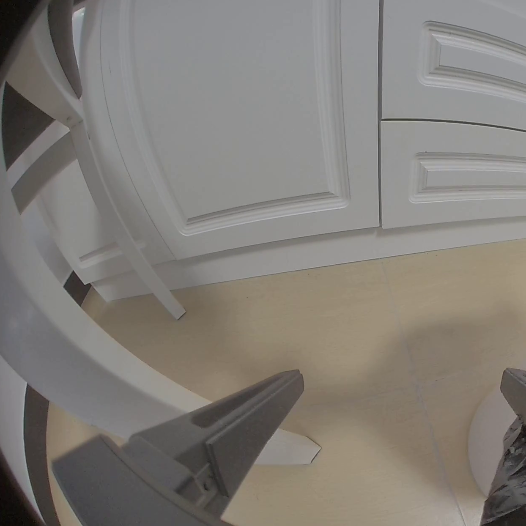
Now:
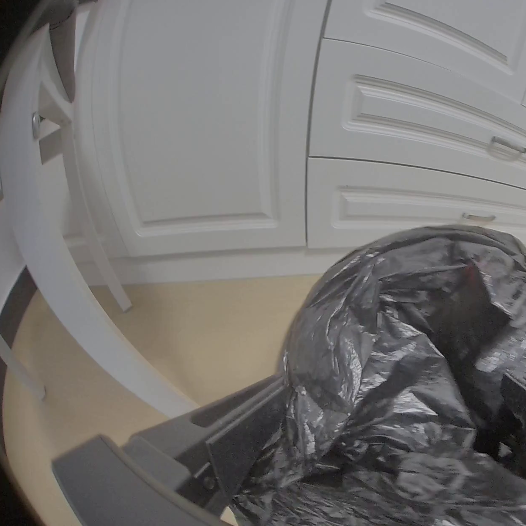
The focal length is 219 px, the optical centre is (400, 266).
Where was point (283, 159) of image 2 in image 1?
[351, 125]
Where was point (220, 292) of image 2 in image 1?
[285, 286]
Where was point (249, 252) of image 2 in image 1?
[315, 238]
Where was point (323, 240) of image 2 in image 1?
[399, 218]
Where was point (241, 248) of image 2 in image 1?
[305, 236]
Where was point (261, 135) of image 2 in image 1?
[322, 99]
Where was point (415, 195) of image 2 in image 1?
[498, 160]
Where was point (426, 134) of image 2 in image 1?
[509, 89]
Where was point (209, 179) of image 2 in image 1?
[261, 159]
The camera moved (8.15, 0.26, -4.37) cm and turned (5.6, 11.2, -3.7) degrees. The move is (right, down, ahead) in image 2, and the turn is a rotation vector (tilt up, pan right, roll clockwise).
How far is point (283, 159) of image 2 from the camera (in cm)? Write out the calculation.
Match in image 1: (351, 125)
Lens distortion: too large to triangulate
Estimated depth ≈ 30.3 cm
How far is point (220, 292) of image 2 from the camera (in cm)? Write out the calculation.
Match in image 1: (285, 286)
Lens distortion: too large to triangulate
Estimated depth ≈ 37.6 cm
